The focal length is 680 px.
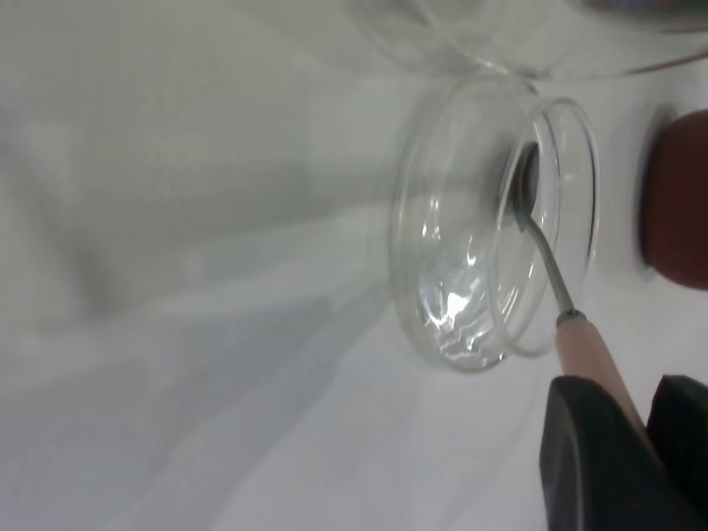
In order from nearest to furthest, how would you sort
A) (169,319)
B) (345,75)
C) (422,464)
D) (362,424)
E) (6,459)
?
(6,459)
(169,319)
(345,75)
(362,424)
(422,464)

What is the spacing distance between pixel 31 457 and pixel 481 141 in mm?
153

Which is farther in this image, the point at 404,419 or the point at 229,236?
the point at 404,419

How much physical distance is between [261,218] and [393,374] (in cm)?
7.0

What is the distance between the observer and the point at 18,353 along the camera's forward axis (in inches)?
4.28

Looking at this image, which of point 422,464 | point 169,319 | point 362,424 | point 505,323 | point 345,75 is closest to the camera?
point 169,319

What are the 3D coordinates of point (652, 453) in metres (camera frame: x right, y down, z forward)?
(0.044, 0.027, 0.104)

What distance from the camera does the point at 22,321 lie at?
0.109 meters

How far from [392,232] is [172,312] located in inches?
2.80

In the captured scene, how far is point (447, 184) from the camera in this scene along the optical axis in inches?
7.87

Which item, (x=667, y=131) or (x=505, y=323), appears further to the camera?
(x=667, y=131)

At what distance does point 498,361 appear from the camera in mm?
245

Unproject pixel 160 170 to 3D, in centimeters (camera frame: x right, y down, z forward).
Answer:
(-3.7, -1.9, 12.4)

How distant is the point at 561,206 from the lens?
0.268 meters

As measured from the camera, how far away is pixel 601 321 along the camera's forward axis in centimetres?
32.2

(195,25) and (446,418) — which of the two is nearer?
(195,25)

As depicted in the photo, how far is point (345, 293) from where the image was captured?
171 millimetres

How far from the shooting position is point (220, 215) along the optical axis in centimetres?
13.6

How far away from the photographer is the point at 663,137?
0.338 m

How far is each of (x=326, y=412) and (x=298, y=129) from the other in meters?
0.071

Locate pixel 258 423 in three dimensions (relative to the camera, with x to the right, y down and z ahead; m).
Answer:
(-0.023, 0.034, 0.154)

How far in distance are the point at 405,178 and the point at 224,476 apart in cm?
8.9

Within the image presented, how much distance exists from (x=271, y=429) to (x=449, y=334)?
0.077m
